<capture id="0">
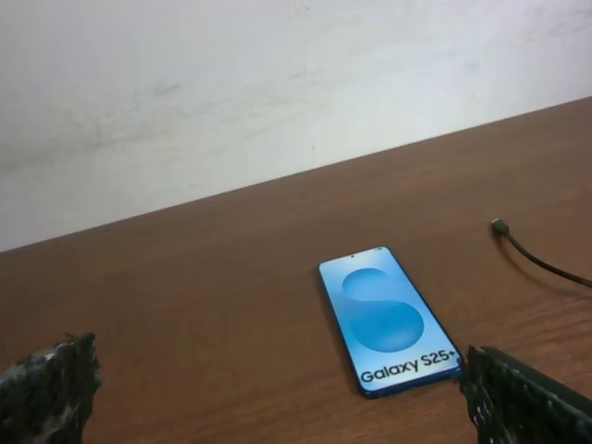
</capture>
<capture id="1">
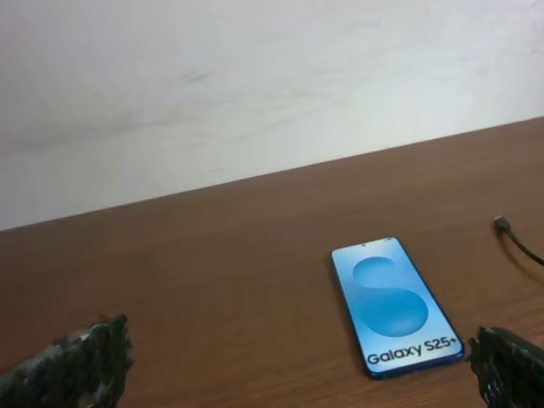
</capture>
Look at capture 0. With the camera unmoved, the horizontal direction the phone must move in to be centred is left.
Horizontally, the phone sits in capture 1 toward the right.
